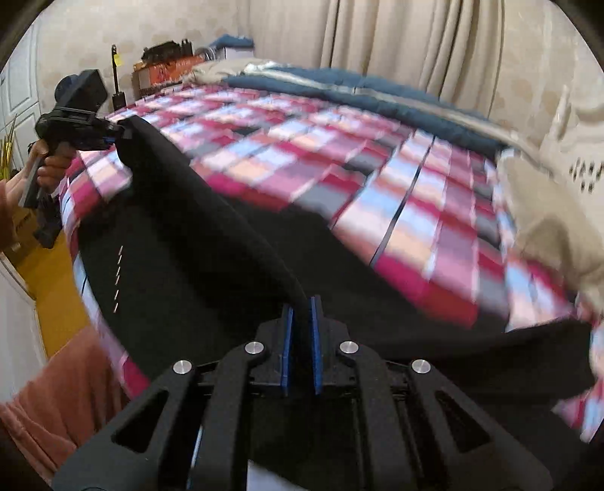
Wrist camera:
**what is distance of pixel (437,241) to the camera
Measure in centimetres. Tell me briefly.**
From where the picture was taken, pixel (437,241) is about 28.7 cm away.

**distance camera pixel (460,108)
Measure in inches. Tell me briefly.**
The depth of pixel (460,108) is 24.3 in.

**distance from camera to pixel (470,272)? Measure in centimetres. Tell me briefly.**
Looking through the camera, pixel (470,272) is about 24.8 cm away.

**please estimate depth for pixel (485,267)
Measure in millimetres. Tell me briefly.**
Pixel (485,267) appears at a camera distance of 257 mm.

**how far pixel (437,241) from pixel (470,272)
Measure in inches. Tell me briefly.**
The straight-line distance between pixel (437,241) and pixel (470,272) is 2.6 in.

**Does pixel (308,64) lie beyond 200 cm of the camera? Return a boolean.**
false

